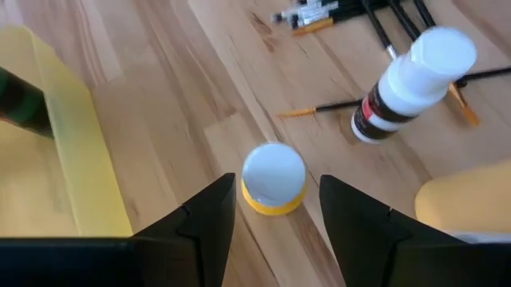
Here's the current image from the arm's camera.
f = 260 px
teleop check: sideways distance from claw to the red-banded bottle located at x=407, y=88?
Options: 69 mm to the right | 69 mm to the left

69 mm to the right

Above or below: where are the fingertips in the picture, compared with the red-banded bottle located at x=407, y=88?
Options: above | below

below

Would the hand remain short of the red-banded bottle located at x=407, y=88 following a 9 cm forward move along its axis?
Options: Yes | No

No

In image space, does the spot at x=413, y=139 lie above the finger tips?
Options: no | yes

yes

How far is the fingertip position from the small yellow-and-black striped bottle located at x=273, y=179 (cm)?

0.6 cm

